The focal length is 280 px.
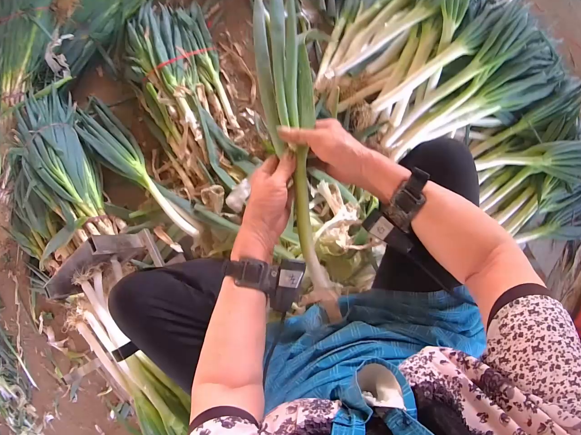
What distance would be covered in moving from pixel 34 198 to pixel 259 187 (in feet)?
3.191

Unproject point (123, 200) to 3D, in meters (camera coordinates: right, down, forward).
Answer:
(-0.594, -0.069, 0.867)

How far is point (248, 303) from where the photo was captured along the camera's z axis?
0.317 meters

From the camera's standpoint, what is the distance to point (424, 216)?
30.3 cm

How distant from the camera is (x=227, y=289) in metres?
0.326

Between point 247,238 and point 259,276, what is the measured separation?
0.051 meters

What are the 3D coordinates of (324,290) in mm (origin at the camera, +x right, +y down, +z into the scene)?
(48, 101, 382)

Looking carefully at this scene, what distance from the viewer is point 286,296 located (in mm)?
343

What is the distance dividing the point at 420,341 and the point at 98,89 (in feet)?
4.506

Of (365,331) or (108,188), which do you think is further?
(108,188)

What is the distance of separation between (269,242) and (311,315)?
0.627 feet

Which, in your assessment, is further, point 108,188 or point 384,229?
point 108,188

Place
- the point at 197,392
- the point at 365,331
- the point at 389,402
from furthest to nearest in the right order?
the point at 365,331 → the point at 197,392 → the point at 389,402

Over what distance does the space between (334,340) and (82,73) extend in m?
1.411

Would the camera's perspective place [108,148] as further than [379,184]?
Yes

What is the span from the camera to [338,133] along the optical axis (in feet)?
1.137

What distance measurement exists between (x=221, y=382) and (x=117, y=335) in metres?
0.463

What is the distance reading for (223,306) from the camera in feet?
1.035

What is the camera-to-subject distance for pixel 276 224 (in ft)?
1.201

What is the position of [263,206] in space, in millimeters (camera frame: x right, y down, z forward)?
(-33, -13, 345)

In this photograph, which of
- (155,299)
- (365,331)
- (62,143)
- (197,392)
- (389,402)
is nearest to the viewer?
(389,402)

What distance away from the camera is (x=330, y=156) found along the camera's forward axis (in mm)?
350

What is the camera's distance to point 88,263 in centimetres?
61.4
